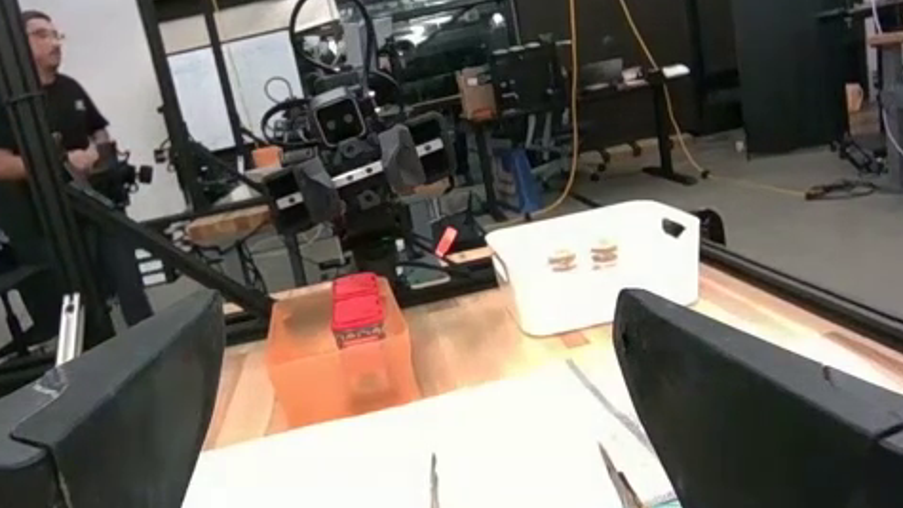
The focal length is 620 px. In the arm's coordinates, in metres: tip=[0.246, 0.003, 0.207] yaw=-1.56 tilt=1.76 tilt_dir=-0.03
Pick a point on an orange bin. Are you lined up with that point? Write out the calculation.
Orange bin: at (333, 383)
Where the gripper would land if it went straight down: below the image
Offset right in the image ≈ -0.081 m
Offset up in the image ≈ 0.388 m
Image right, in the arm's axes = (cos(yaw), sin(yaw)) = (cos(-1.56), sin(-1.56)) = (0.011, -1.000)
Image up, in the arm's axes = (-sin(yaw), cos(yaw)) = (1.000, 0.011)
Move = offset right × image right + offset up × image up = -0.081 × (0.011, -1.000) + 0.388 × (1.000, 0.011) = (0.387, 0.085) m
Goal = tip + move = (0.246, 0.003) + (0.387, 0.085) = (0.633, 0.088) m
Length of the move = √(0.387² + 0.085²) = 0.396 m
Lined up (within 0.02 m)? 0.396 ≥ 0.02, so no
